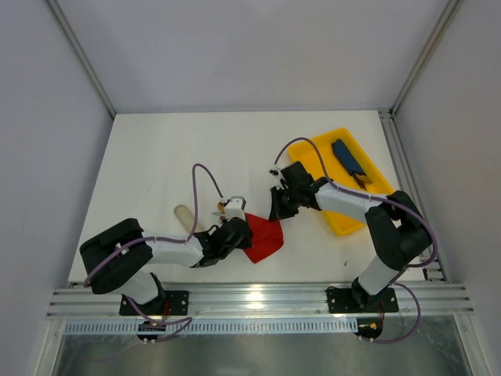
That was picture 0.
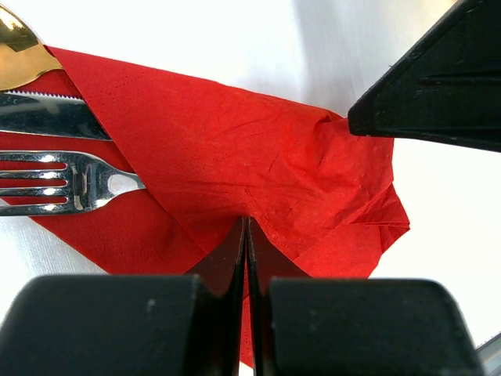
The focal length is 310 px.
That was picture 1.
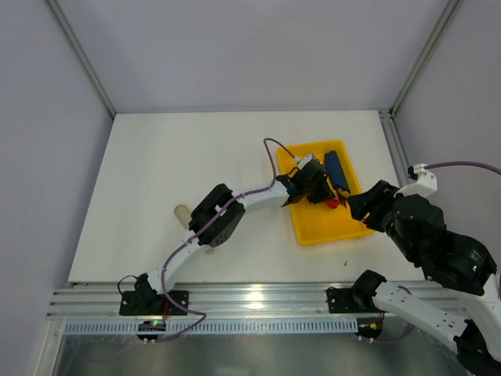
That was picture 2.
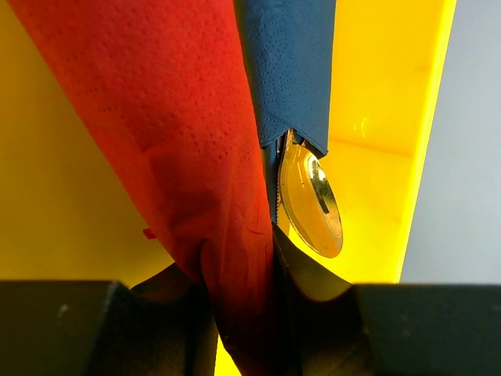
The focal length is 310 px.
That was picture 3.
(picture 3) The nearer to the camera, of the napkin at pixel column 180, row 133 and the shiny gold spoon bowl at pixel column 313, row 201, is the napkin.
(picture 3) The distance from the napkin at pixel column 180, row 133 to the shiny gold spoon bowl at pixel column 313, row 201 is 100 millimetres.
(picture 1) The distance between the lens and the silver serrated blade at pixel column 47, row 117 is 126 millimetres.
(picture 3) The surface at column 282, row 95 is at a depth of 128 millimetres.
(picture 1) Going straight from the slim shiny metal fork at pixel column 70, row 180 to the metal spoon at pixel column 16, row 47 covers 55 millimetres.
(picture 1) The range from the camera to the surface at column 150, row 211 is 141 millimetres.
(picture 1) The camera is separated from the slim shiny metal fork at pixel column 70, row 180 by 129 millimetres.
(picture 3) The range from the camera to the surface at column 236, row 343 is 97 millimetres.
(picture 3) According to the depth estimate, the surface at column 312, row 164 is 163 millimetres from the camera.
